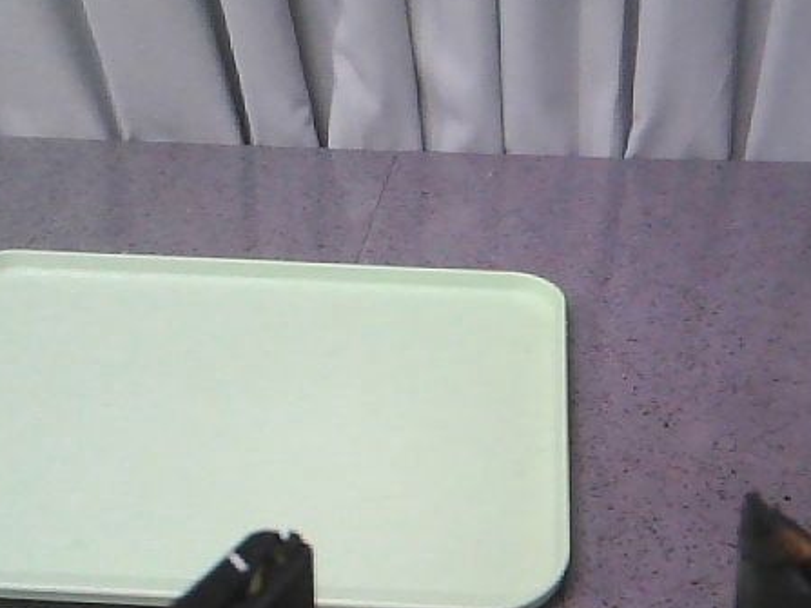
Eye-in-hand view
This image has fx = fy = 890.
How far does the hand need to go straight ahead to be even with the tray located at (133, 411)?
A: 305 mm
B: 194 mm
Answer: A
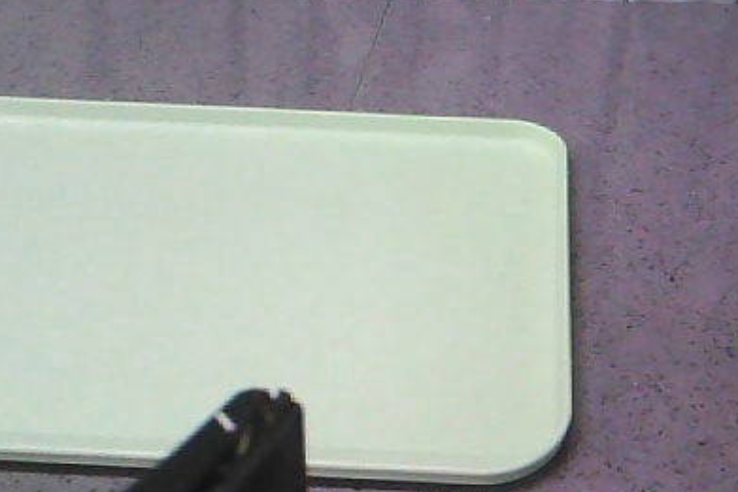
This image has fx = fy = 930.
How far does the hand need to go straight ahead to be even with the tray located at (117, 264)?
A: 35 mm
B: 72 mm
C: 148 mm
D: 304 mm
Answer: D
